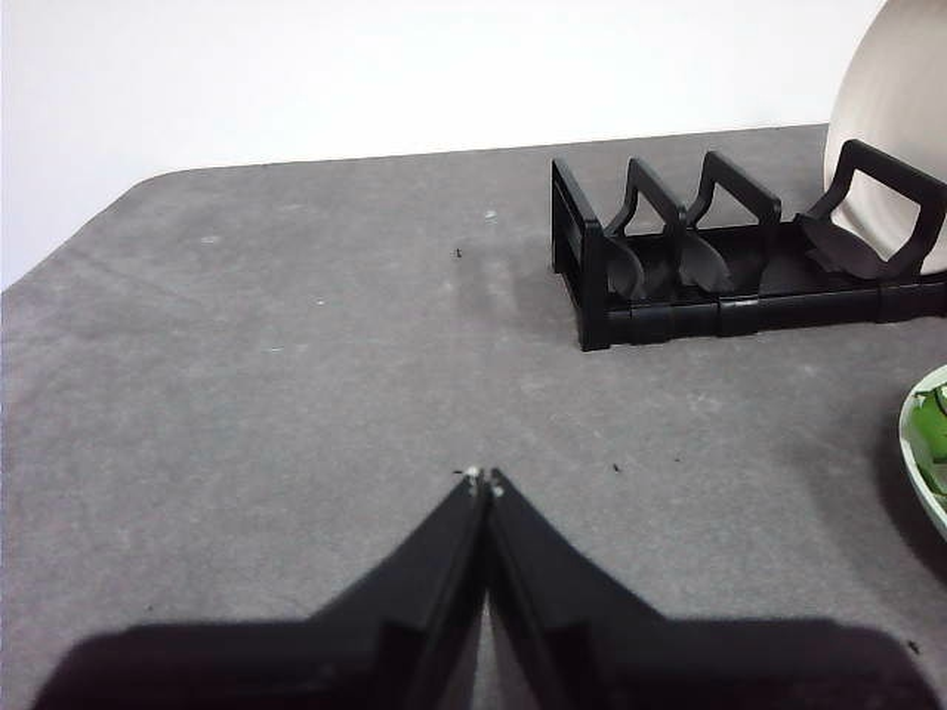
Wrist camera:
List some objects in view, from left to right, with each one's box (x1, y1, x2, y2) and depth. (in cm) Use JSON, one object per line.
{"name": "black dish rack", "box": [552, 141, 947, 351], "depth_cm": 42.9}
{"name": "white plate", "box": [824, 0, 947, 274], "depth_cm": 45.6}

